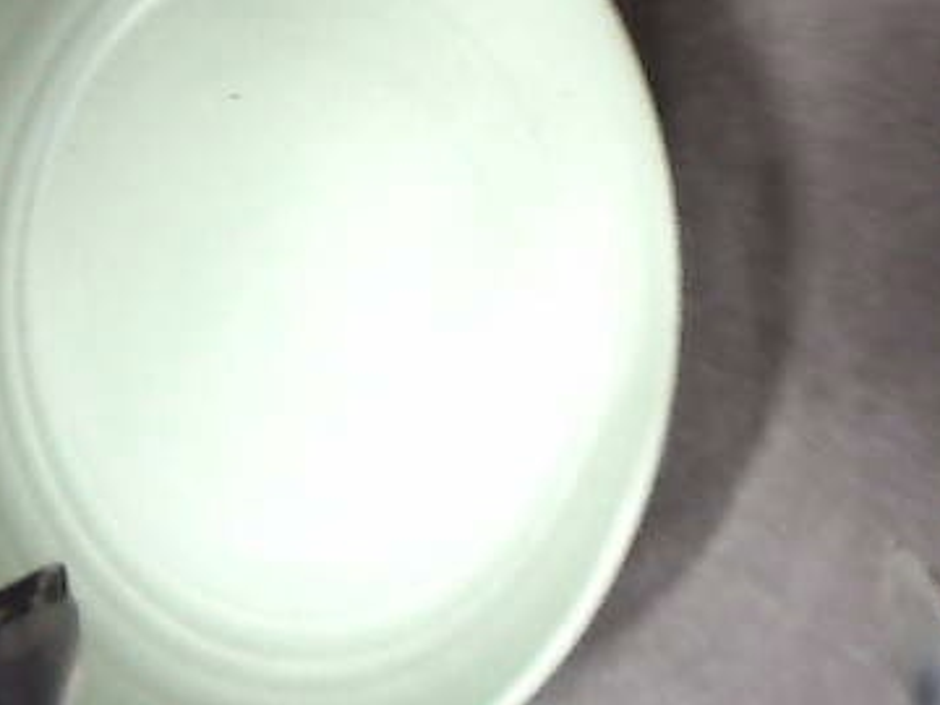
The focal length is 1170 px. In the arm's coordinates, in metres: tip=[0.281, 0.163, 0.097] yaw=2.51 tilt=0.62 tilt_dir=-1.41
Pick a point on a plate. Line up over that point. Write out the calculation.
Plate: at (278, 270)
Where the gripper would land: (710, 536)
Error right in the picture ≈ -0.091 m
Error up in the picture ≈ 0.051 m
Picture right, in the arm's axes = (cos(yaw), sin(yaw)) = (cos(2.51), sin(2.51)) = (-0.807, 0.590)
Picture up, in the arm's axes = (-sin(yaw), cos(yaw)) = (-0.590, -0.807)
Move = error right × picture right + error up × picture up = -0.091 × (-0.807, 0.590) + 0.051 × (-0.590, -0.807) = (0.043, -0.095) m
New position = tip + move = (0.281, 0.163) + (0.043, -0.095) = (0.324, 0.068) m
Distance to move = √(0.043² + (-0.095)²) = 0.104 m
Lined up before the move (within 0.02 m)? 0.104 ≥ 0.02, so no
